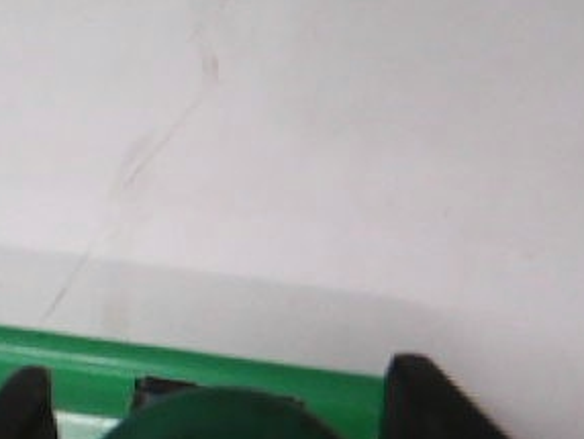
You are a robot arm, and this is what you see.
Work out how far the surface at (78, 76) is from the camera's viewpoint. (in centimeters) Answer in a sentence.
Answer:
The image puts the surface at (78, 76) at a depth of 30.0cm.
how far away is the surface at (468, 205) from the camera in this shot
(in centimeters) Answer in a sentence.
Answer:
The distance from the camera to the surface at (468, 205) is 30.5cm.
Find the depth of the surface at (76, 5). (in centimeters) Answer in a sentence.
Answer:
The distance from the camera to the surface at (76, 5) is 30.5cm.
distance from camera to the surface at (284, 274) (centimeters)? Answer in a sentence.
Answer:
The depth of the surface at (284, 274) is 29.1cm.
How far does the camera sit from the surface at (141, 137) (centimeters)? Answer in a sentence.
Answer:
From the viewpoint of this photo, the surface at (141, 137) is 29.8cm away.
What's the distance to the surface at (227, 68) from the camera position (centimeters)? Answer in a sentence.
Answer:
The range from the camera to the surface at (227, 68) is 30.5cm.
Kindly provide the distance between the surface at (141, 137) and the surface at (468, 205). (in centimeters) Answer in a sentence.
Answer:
The vector from the surface at (141, 137) to the surface at (468, 205) has a length of 10.0cm.
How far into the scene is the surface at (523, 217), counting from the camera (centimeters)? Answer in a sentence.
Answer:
The surface at (523, 217) has a depth from the camera of 30.7cm.
